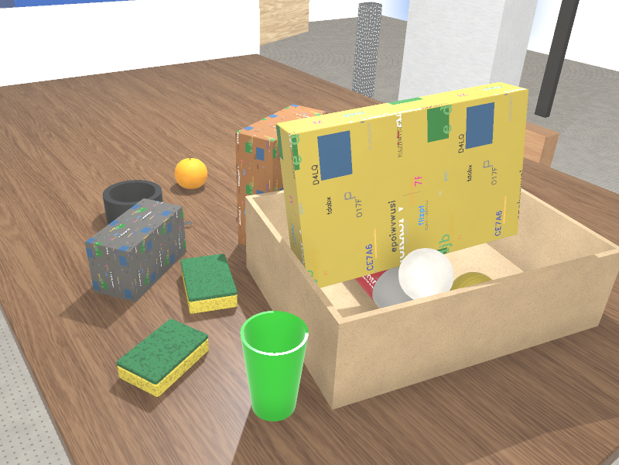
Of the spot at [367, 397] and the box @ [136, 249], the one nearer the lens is the spot at [367, 397].
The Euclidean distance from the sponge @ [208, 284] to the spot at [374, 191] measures 26.1 centimetres.
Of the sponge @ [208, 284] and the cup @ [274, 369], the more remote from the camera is the sponge.
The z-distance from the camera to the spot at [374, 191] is 69.1 centimetres.
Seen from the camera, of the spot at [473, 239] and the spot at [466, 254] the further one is the spot at [466, 254].
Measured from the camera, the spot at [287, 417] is 61.5 centimetres away.
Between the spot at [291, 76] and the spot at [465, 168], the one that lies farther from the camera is the spot at [291, 76].
